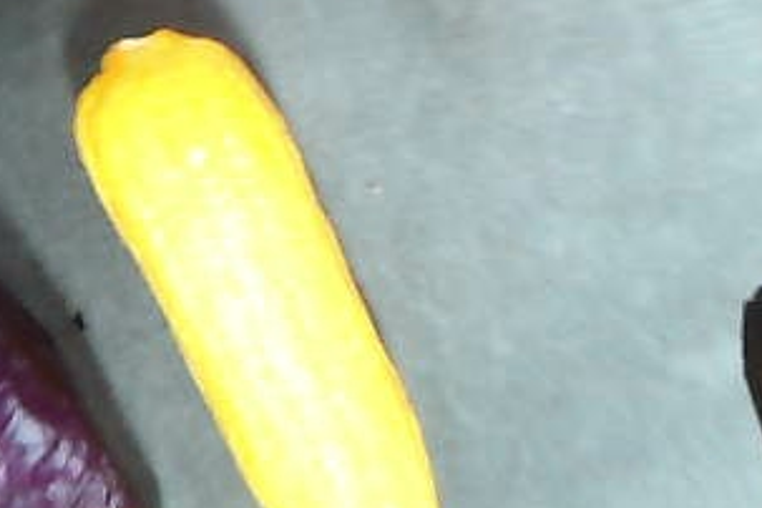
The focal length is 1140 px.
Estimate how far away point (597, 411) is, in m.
0.29
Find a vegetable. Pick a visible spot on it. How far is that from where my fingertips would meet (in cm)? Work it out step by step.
Where the fingertips would meet: pixel (363, 331), depth ≈ 13.3 cm
Vegetable: pixel (189, 159), depth ≈ 22.7 cm
Ahead = object depth − fingertip depth = 22.7 − 13.3 = 9.4 cm
Right of the fingertips ≈ -3.5 cm
Down from the fingertips ≈ -1.5 cm
Total distance = √(ahead² + right² + down²) = √(9.4² + (-3.5)² + (-1.5)²) = 10.1 cm
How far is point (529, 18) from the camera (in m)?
0.29
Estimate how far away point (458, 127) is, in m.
0.28
